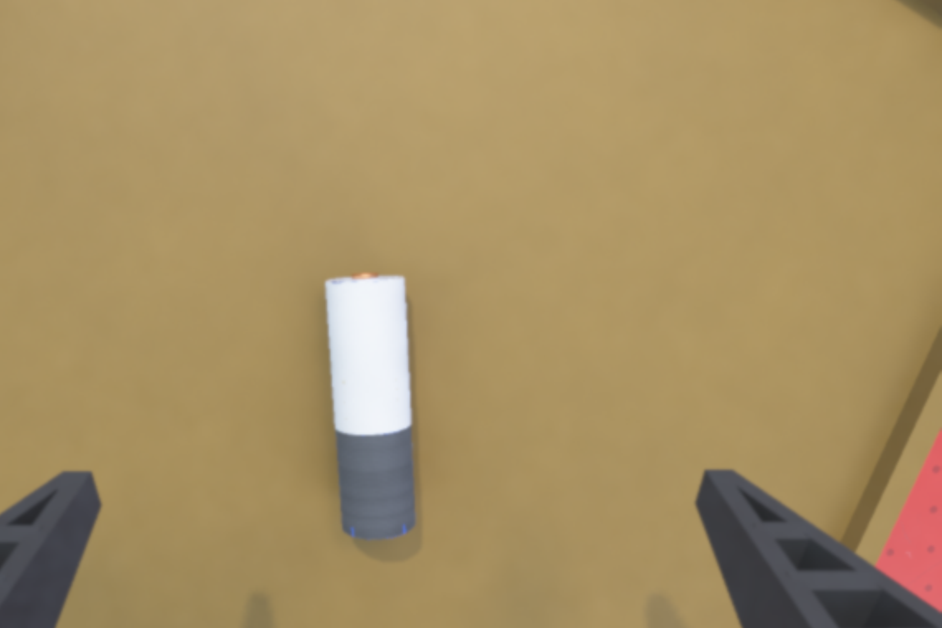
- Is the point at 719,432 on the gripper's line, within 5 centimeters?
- No.
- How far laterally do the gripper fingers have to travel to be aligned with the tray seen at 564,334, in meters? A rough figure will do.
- Roughly 0.05 meters right.
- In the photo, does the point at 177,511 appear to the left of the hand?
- Yes.
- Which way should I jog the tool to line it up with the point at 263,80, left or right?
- I'd say left.
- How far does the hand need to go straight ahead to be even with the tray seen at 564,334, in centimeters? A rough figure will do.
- The tray seen at 564,334: 8 centimeters.
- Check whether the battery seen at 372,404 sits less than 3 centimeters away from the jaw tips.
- No.
